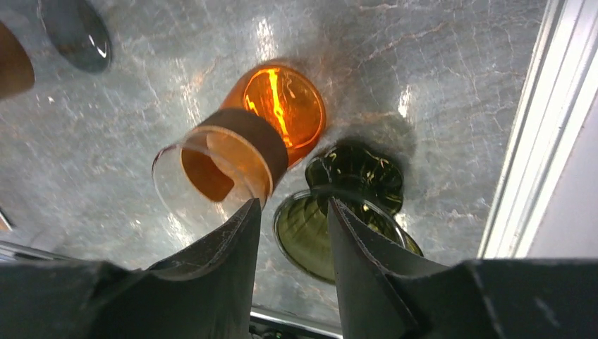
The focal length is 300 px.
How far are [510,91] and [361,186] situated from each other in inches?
5.03

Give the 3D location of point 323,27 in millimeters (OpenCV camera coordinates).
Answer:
(19, -108, 230)

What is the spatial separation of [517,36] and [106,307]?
0.25m

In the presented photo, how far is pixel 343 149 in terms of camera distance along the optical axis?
275 mm

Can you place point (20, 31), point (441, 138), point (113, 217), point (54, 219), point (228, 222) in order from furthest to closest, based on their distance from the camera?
point (54, 219) > point (113, 217) > point (20, 31) > point (441, 138) > point (228, 222)

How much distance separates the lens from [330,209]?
0.434 ft

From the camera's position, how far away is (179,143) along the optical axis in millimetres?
181

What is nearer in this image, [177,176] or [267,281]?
[177,176]

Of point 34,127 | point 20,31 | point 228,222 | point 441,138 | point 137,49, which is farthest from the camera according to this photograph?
point 34,127

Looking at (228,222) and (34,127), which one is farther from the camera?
(34,127)

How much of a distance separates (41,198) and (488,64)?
27.03 inches

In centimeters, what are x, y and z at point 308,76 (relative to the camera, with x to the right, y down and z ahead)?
(0.9, -7.9, 25.5)

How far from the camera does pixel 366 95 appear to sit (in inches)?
9.78

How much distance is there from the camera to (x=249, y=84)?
268 mm

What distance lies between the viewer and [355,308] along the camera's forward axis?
0.265ft

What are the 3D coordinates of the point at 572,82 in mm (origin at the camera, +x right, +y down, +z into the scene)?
(185, -59, 202)

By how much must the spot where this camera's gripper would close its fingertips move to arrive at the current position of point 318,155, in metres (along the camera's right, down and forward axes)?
(0.022, -0.032, 0.146)

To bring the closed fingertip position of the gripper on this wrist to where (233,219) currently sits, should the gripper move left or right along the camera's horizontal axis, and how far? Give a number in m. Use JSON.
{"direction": "left", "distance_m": 0.022}

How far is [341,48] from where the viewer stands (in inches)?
9.20

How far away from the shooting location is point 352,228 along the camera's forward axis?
4.03 inches

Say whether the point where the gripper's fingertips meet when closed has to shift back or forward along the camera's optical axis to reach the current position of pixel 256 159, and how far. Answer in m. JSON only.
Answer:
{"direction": "forward", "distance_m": 0.031}

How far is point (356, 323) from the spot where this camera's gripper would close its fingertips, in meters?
0.07

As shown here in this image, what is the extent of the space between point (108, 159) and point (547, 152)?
0.48 meters

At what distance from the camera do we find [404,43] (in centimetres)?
21.8

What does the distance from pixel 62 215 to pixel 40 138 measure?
183 millimetres

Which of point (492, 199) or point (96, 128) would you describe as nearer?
point (492, 199)

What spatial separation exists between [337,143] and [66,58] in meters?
0.31
